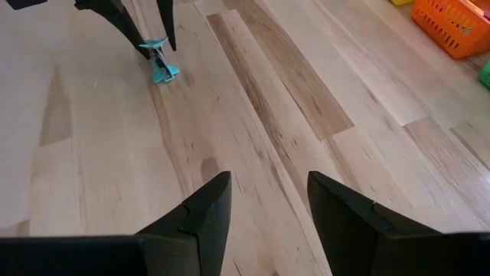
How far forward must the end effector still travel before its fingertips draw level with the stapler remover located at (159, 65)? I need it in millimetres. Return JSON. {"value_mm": 198}
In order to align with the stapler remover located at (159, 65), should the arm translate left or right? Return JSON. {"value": "left"}
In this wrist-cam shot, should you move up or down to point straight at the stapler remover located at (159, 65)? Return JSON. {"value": "up"}
